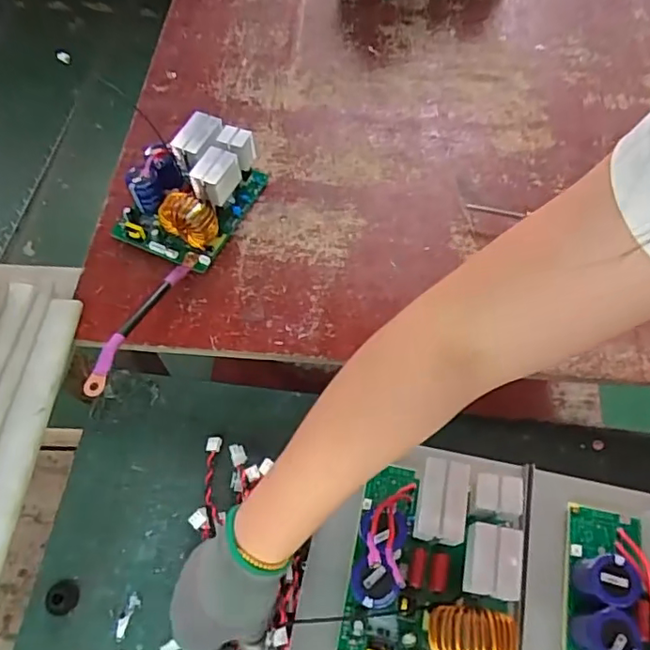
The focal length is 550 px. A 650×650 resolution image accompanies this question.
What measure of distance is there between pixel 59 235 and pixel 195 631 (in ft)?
4.79

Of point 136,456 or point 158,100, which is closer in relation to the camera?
point 136,456

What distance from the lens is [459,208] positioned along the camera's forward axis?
625 millimetres

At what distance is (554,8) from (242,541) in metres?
0.83

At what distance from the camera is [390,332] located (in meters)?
0.36

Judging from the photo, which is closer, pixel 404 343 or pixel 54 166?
pixel 404 343

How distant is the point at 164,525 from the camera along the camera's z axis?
0.54 metres

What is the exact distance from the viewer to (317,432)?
38.9 centimetres

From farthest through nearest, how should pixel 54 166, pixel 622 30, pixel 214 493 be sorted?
1. pixel 54 166
2. pixel 622 30
3. pixel 214 493

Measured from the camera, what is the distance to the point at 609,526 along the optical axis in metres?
0.45

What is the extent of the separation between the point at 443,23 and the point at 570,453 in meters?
0.60

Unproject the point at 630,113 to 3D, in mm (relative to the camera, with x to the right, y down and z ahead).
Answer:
(382, -264, 693)

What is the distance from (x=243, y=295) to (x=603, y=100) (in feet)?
1.74

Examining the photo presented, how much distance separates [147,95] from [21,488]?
0.50 meters

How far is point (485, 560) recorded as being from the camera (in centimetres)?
38.1

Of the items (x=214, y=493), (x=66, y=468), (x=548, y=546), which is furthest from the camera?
(x=66, y=468)

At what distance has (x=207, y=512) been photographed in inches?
21.06

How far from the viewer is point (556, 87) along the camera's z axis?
719mm

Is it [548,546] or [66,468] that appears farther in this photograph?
[66,468]

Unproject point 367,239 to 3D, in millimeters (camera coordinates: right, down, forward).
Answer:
(47, -95, 612)

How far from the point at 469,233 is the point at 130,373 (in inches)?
15.74

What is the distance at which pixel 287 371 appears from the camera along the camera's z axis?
0.59 metres

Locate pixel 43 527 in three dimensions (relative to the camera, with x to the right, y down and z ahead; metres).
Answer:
(-0.564, 0.406, 1.113)
